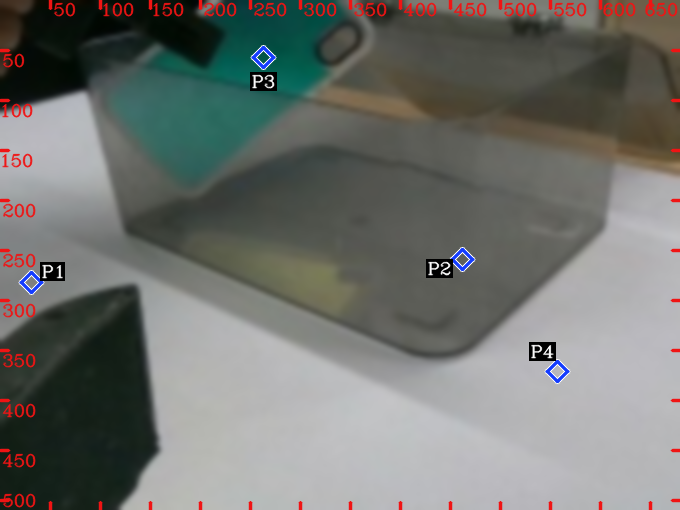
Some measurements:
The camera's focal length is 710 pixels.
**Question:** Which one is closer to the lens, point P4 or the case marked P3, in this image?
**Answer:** point P4

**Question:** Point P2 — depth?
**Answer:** 259mm

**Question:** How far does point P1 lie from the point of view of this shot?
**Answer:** 360mm

